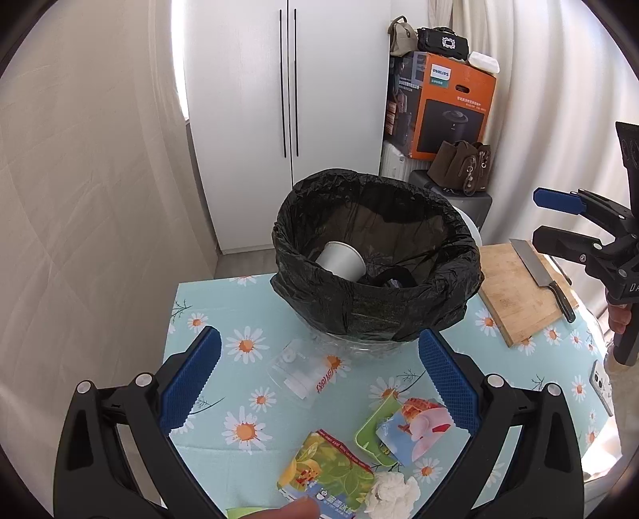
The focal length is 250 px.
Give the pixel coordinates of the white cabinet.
[288, 112]
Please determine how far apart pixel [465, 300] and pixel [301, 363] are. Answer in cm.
about 23.8 cm
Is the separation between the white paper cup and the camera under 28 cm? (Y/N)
N
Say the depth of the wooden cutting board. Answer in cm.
about 39.0 cm
